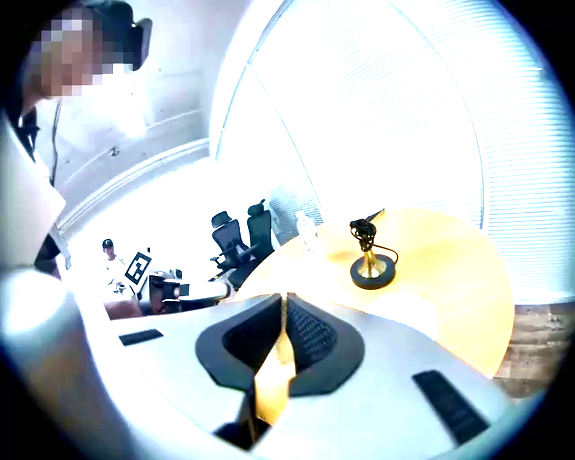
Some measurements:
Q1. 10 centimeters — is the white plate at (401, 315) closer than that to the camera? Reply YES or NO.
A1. NO

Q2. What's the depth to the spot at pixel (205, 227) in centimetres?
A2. I'd say 273.9 centimeters.

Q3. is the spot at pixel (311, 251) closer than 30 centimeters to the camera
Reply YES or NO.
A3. NO

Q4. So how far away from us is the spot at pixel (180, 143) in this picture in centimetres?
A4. Estimated at 219.3 centimeters.

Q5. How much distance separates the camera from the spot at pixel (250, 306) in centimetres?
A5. Estimated at 8.3 centimeters.

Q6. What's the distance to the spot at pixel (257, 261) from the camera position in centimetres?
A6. It's 173.1 centimeters away.

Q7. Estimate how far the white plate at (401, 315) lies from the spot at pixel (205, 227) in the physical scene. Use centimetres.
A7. I'd say 327.6 centimeters.

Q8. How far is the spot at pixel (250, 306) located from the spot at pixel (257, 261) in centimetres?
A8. Close to 173.4 centimeters.

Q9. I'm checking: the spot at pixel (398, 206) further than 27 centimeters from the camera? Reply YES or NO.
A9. YES

